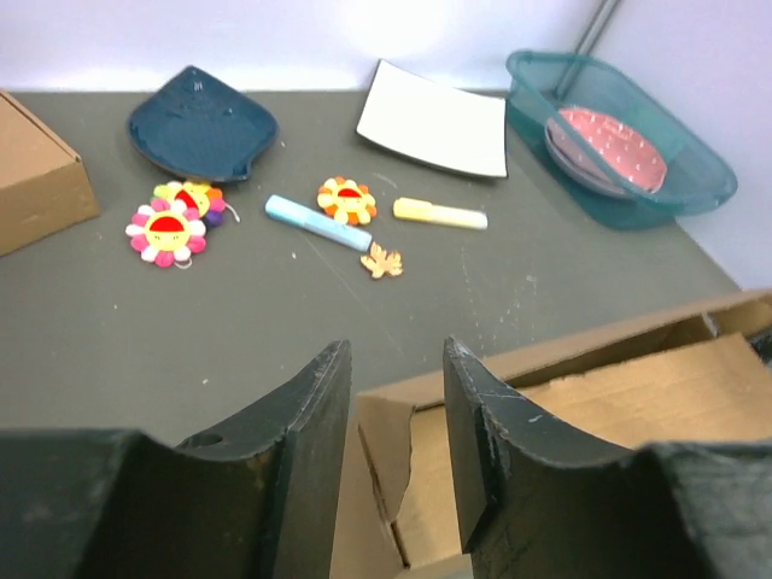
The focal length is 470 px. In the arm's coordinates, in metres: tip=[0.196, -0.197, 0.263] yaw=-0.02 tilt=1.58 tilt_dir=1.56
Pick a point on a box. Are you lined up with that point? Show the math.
Box: at (46, 196)
Where the gripper would land if it went straight down: (308, 538)
Error right in the picture ≈ -0.266 m
Error up in the picture ≈ 0.240 m
Picture right, in the arm's axes = (cos(yaw), sin(yaw)) = (cos(-0.02), sin(-0.02)) = (1.000, -0.020)
Picture up, in the arm's axes = (-sin(yaw), cos(yaw)) = (0.020, 1.000)
Move = error right × picture right + error up × picture up = -0.266 × (1.000, -0.020) + 0.240 × (0.020, 1.000) = (-0.261, 0.245) m
Target = tip + move = (0.196, -0.197) + (-0.261, 0.245) = (-0.065, 0.048) m
Distance to move = √((-0.261)² + 0.245²) = 0.358 m
Lined up (within 0.02 m)? 0.358 ≥ 0.02, so no
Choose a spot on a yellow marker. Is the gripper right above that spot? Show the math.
Yellow marker: at (411, 210)
Where the gripper would land if it went straight down: (308, 538)
Error right in the picture ≈ 0.073 m
Error up in the picture ≈ 0.352 m
Picture right, in the arm's axes = (cos(yaw), sin(yaw)) = (cos(-0.02), sin(-0.02)) = (1.000, -0.020)
Picture up, in the arm's axes = (-sin(yaw), cos(yaw)) = (0.020, 1.000)
Move = error right × picture right + error up × picture up = 0.073 × (1.000, -0.020) + 0.352 × (0.020, 1.000) = (0.080, 0.351) m
Target = tip + move = (0.196, -0.197) + (0.080, 0.351) = (0.276, 0.154) m
Distance to move = √(0.080² + 0.351²) = 0.360 m
Lined up (within 0.02 m)? 0.360 ≥ 0.02, so no
